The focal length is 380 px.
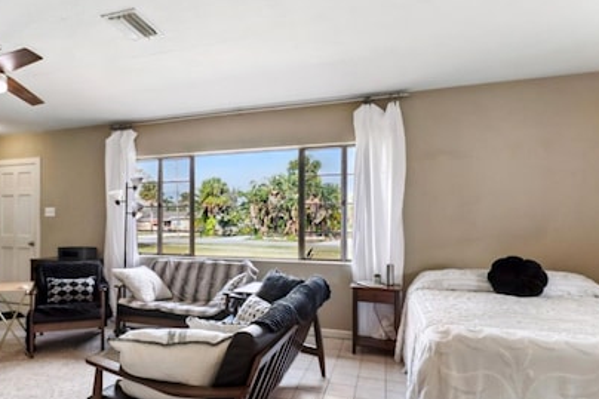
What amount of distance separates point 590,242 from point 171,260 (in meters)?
4.20

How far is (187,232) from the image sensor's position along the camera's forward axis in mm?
4911

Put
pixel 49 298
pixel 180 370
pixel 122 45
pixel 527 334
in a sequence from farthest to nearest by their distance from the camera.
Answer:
pixel 49 298 → pixel 122 45 → pixel 527 334 → pixel 180 370

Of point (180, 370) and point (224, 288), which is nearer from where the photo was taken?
point (180, 370)

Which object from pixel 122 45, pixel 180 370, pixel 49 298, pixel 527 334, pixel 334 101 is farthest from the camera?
pixel 334 101

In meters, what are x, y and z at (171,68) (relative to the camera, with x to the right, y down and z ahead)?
(-1.17, -1.16, 3.37)

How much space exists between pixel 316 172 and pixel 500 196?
1828 mm

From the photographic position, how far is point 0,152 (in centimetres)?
541

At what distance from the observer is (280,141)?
15.2 feet

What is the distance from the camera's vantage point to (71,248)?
4.49 m

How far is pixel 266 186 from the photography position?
4.72m

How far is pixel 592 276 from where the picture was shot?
392 cm

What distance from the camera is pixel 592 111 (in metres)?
4.02

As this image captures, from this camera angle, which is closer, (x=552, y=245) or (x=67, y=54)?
(x=67, y=54)

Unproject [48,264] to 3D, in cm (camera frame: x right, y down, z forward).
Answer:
(-277, 72, 379)

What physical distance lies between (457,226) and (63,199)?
5.10m

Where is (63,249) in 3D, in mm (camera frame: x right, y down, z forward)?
(-3042, 644, 4461)

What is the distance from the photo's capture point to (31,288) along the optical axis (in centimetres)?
340

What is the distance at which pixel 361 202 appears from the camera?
4.25 metres

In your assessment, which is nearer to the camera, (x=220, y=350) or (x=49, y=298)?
(x=220, y=350)

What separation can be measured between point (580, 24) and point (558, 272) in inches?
80.6

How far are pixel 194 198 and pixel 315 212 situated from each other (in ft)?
5.24

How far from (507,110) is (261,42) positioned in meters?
2.56
